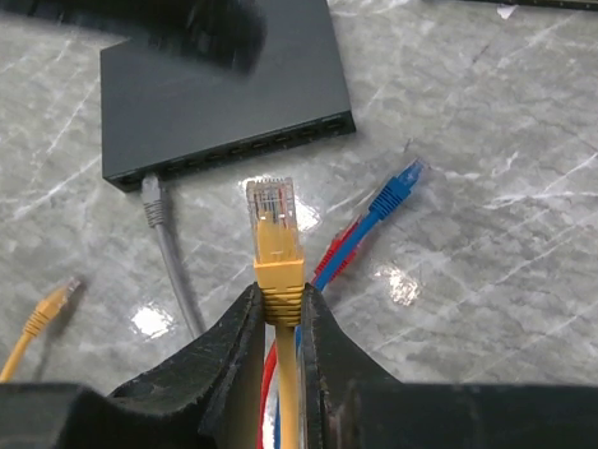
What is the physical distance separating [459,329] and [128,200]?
0.726 feet

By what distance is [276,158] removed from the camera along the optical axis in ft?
1.034

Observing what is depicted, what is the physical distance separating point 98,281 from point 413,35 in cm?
25.4

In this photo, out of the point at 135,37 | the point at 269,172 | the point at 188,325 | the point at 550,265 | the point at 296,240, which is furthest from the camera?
the point at 269,172

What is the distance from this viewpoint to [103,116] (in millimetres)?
329

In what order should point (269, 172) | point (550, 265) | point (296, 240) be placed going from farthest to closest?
point (269, 172) → point (550, 265) → point (296, 240)

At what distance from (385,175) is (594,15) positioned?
0.155 meters

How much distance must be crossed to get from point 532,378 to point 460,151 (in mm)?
127

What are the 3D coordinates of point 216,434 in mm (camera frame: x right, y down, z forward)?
(-11, 29, 69)

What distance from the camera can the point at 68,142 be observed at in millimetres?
361

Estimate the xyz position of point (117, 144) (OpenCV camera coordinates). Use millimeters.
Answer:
(-115, -50, 318)

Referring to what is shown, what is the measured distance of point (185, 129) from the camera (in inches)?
12.17

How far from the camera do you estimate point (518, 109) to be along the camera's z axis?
287 millimetres

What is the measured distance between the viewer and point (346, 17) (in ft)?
1.103

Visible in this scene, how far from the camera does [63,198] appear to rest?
0.347 meters

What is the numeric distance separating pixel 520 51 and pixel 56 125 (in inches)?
12.57

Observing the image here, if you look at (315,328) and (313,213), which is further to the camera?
(313,213)

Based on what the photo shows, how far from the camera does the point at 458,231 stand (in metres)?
0.273

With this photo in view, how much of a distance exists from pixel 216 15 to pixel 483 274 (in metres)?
0.206

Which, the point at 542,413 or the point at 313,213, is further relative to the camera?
the point at 313,213

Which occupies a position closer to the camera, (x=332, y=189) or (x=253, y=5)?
(x=253, y=5)

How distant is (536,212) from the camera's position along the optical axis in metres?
0.267

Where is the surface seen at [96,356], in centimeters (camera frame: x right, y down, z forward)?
(-12.3, 8.0, 30.3)
